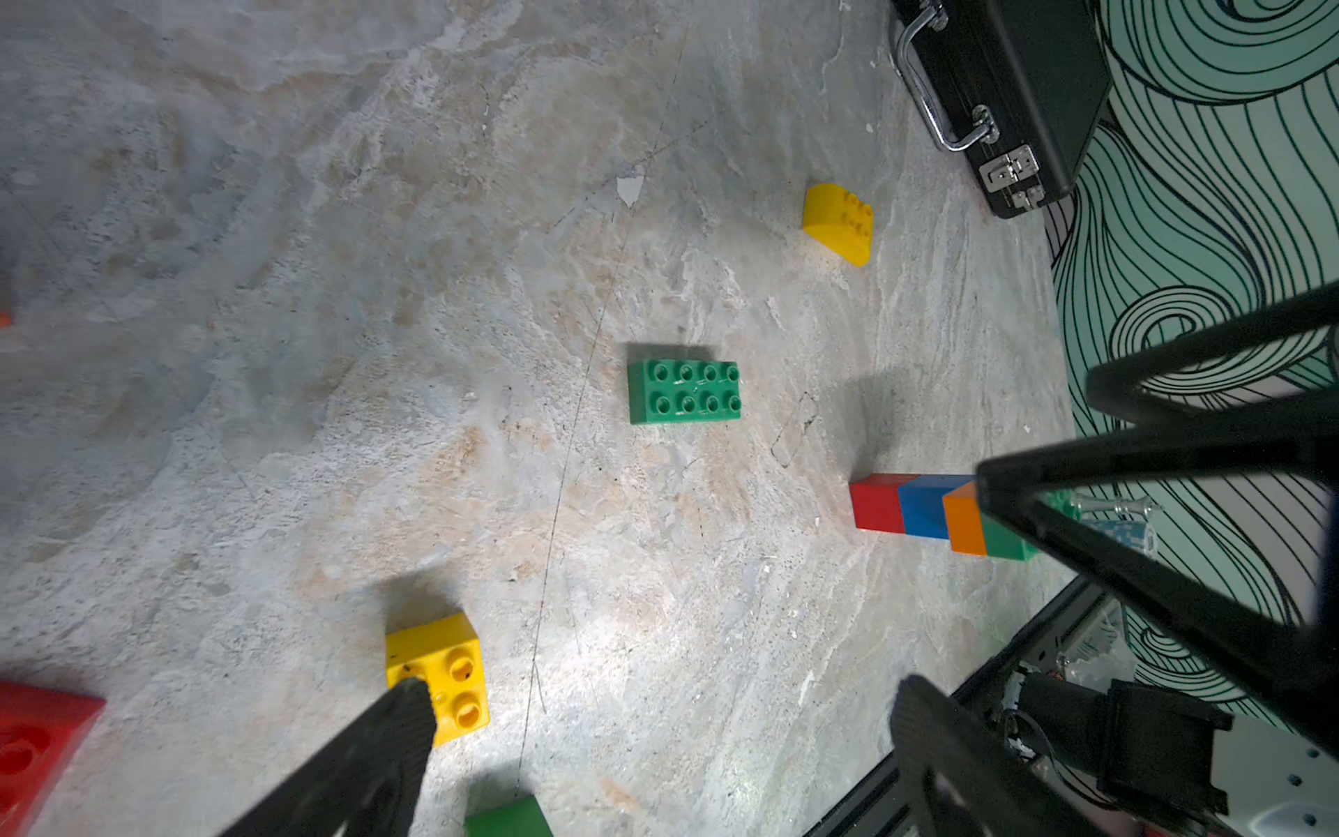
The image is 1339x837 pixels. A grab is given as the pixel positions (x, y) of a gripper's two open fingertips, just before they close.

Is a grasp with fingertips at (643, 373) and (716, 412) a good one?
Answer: No

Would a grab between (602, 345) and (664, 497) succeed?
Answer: No

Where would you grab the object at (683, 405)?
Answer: [[678, 345], [683, 442]]

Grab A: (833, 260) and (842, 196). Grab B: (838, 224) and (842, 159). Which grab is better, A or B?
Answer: A

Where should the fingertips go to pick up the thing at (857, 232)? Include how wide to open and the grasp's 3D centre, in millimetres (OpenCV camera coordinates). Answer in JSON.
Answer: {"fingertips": [[823, 271], [844, 181]], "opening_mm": 75, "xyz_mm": [130, -142, 352]}

